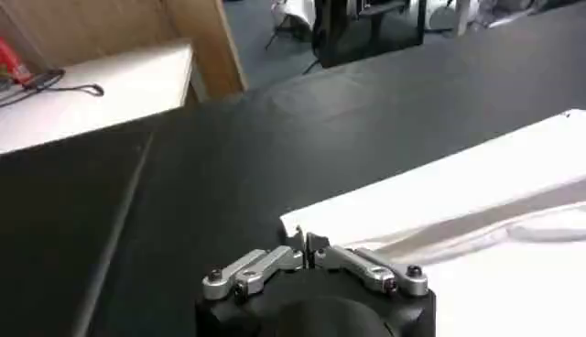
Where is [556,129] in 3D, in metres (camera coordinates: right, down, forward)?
(0.287, -0.042, 0.324)

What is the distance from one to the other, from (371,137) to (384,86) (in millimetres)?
143

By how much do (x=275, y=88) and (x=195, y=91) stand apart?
2.129ft

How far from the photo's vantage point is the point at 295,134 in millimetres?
446

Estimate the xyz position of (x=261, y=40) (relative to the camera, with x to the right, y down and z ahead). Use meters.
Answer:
(-0.354, -1.545, 3.636)

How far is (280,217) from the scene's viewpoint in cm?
33.1

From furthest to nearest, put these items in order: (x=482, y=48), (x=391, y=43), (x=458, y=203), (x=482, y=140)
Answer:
1. (x=391, y=43)
2. (x=482, y=48)
3. (x=482, y=140)
4. (x=458, y=203)

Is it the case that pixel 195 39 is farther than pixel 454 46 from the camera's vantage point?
Yes

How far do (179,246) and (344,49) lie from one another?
1.48 m

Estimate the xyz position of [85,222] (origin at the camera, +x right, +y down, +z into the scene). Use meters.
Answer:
(-0.264, 0.068, 0.386)

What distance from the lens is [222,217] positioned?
13.67 inches

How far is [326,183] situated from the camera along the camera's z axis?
357 mm

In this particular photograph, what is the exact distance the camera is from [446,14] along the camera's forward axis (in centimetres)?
261.5

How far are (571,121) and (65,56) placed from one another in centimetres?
149.6

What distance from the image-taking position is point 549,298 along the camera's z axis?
20.3 cm

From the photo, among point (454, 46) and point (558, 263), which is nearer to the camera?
point (558, 263)

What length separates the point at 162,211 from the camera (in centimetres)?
37.4

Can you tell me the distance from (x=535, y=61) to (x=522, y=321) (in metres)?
0.45

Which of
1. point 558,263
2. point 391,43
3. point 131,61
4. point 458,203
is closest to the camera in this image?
point 558,263

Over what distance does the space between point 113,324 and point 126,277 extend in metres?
0.05

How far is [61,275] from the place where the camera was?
325 mm

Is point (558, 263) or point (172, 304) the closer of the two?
point (558, 263)

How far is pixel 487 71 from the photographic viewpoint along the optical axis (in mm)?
472
